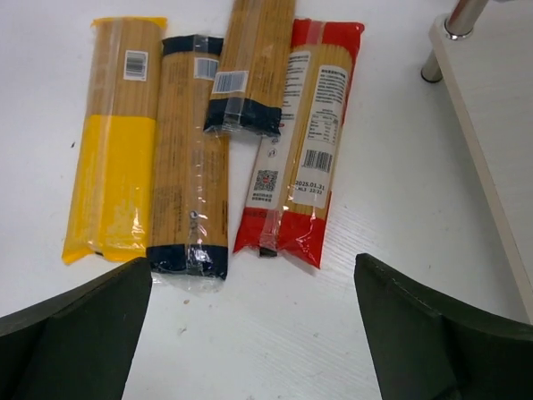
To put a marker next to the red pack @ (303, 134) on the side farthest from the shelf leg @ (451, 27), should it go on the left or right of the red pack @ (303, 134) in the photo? left
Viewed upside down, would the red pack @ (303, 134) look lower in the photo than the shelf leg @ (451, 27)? no
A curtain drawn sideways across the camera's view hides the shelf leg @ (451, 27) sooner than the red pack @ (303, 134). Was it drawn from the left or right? right
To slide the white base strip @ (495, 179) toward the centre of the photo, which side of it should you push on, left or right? right
